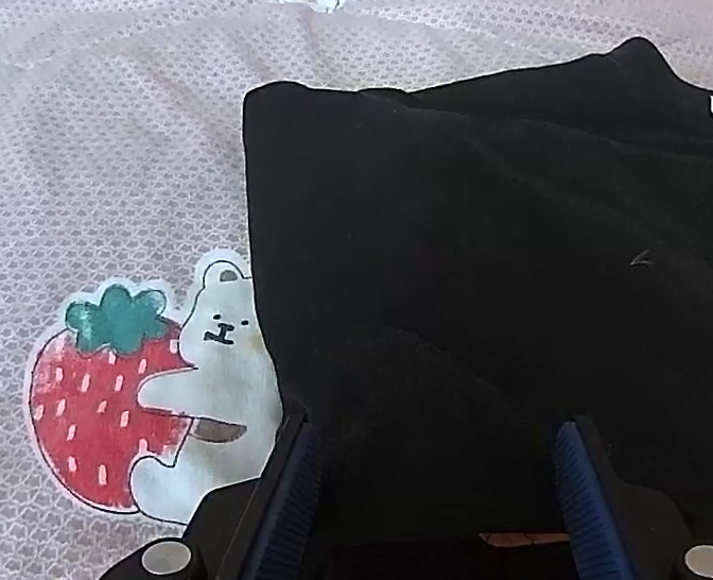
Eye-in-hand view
Operator: I'd like to know how much farther the surface at (312, 37) is than the surface at (181, 165) from where the camera is. (in centimeters)
Robot: 5.5 centimeters
Operator: Say the depth of the surface at (308, 306). (in centimeters)
Robot: 15.9 centimeters
Operator: How far is the surface at (536, 470) from me, looking through this camera in centimeters?
Robot: 12.2 centimeters
